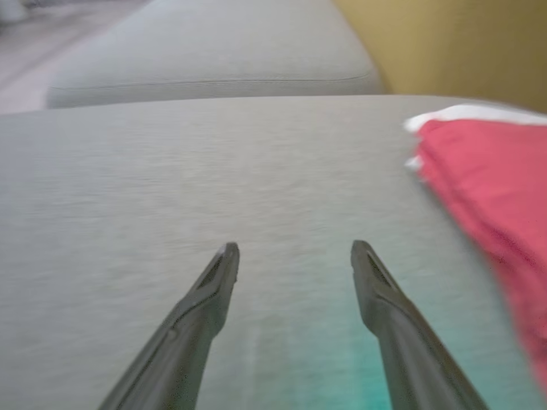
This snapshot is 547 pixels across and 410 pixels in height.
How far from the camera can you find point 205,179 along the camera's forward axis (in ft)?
0.587

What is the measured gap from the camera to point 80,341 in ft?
0.357

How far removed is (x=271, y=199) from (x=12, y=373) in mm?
134

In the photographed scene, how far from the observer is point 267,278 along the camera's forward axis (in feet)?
0.415

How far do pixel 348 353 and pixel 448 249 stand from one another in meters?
0.078

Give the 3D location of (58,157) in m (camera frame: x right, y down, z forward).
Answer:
(-0.149, -0.033, 0.203)

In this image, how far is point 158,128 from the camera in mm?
231

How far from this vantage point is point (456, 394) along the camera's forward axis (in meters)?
0.050

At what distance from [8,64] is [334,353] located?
2.363 meters

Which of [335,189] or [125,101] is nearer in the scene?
[335,189]

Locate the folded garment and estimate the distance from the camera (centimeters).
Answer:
(540, 228), 10.7 centimeters

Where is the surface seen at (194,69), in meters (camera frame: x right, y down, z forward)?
(-0.116, -0.201, 0.438)

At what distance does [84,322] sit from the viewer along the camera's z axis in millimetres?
114

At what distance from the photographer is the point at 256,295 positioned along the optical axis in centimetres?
12.1

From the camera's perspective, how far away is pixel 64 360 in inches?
4.09

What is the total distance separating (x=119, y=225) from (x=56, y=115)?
18.2 centimetres

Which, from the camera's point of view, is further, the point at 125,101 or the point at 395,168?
the point at 125,101
